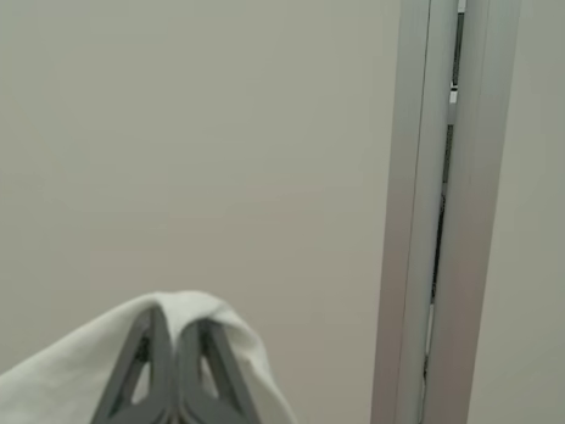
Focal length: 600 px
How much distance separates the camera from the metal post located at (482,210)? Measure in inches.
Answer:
Maybe 17.4 inches.
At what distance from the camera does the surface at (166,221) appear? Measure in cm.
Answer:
Somewhere near 51.3 centimetres.
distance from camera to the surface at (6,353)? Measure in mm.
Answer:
Approximately 590 millimetres.
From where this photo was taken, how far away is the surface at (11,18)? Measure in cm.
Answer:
Maybe 52.9 centimetres.
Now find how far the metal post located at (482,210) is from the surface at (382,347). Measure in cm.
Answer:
Estimated: 12.5 centimetres.
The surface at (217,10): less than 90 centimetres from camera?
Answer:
yep
